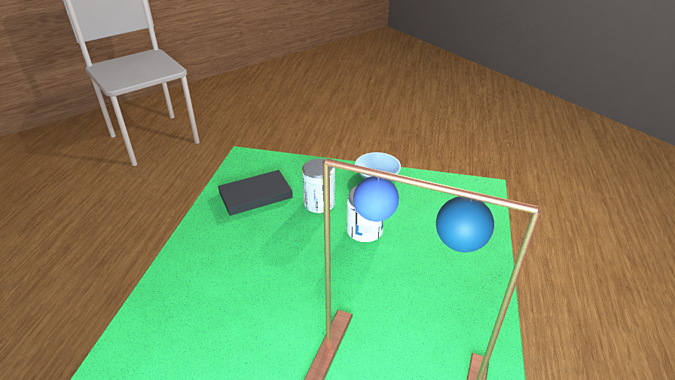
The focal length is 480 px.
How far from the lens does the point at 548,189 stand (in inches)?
100.49

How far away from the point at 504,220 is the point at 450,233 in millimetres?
619

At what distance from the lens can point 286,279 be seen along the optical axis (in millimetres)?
968

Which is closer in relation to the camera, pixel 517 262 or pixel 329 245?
pixel 517 262

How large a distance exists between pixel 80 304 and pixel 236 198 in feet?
4.06

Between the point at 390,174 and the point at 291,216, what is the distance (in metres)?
0.58

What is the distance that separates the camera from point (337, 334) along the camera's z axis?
85.2 cm

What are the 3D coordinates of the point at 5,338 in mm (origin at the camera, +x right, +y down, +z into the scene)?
(-1261, 565, 1826)

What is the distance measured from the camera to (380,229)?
104.3cm

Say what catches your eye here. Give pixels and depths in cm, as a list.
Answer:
- box [255, 192]: 114.8 cm
- ball [465, 224]: 53.5 cm
- can [316, 185]: 107.0 cm

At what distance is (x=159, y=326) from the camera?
87.9 centimetres

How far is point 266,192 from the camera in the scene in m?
1.15

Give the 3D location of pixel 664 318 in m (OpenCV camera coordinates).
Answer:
(1.295, 0.509, 1.906)

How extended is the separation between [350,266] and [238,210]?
0.31m

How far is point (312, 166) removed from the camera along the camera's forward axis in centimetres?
108.6

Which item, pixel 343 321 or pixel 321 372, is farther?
pixel 343 321

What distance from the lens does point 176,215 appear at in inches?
93.90
